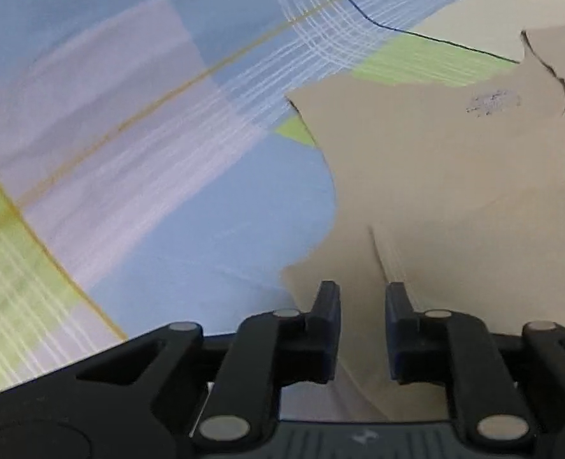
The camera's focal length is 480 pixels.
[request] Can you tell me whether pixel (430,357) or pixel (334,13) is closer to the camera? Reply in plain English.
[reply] Pixel (430,357), I think.
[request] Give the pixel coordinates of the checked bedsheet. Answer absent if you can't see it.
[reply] (119,27)
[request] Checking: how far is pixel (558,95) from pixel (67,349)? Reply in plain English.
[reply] About 14.5 inches, straight-line.
